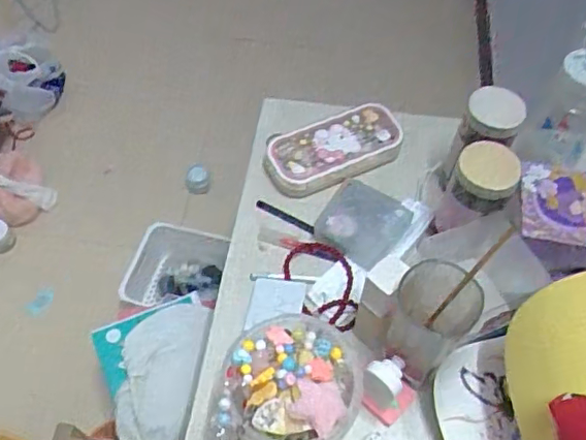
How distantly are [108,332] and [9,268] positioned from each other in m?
0.544

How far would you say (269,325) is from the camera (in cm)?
48.8

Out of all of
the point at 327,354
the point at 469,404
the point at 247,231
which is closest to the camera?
the point at 327,354

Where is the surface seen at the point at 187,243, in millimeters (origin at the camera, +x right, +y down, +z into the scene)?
(-255, 56, 1423)

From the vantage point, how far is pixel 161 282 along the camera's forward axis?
4.644 ft

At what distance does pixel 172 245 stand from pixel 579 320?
3.541ft

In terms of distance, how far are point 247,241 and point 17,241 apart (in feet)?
3.585

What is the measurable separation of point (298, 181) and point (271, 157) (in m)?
0.043

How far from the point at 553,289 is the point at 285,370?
9.18 inches

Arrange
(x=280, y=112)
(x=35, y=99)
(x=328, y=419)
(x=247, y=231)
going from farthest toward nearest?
1. (x=35, y=99)
2. (x=280, y=112)
3. (x=247, y=231)
4. (x=328, y=419)

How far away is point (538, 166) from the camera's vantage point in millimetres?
646

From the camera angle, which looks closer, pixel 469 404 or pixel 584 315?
pixel 584 315

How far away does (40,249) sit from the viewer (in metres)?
1.542

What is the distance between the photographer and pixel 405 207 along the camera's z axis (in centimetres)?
65.2

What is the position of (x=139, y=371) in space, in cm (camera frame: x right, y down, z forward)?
(-28.1, 27.7, 108.1)

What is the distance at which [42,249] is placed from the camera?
1.545 metres

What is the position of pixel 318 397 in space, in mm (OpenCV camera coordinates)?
(19, 130, 434)

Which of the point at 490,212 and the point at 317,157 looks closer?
the point at 490,212

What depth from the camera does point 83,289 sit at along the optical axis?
1.538m

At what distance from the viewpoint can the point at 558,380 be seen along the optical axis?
1.592 ft

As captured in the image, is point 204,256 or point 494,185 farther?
point 204,256

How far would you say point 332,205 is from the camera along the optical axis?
673 mm

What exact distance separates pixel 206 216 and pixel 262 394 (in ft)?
4.000
